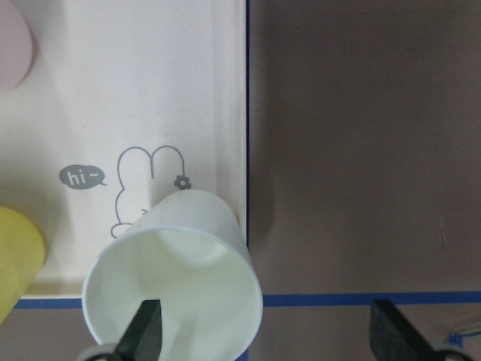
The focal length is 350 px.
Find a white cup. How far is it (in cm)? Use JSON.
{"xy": [183, 256], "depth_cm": 23.7}
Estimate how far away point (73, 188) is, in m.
0.22
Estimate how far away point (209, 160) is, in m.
0.22
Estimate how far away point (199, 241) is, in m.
0.23
